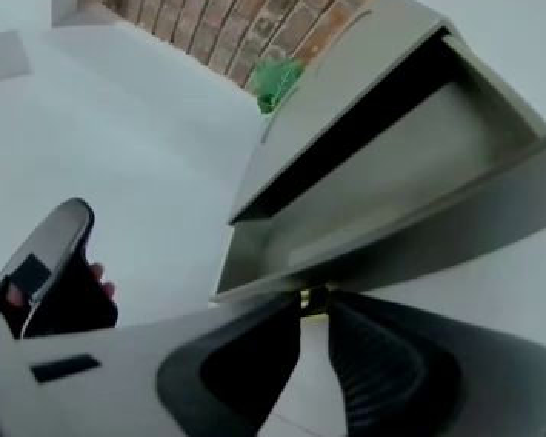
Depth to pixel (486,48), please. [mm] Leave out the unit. 82
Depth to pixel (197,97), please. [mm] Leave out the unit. 527
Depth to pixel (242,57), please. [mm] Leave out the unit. 507
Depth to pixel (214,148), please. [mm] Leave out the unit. 520
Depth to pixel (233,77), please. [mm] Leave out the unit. 565
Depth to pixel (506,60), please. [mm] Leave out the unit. 69
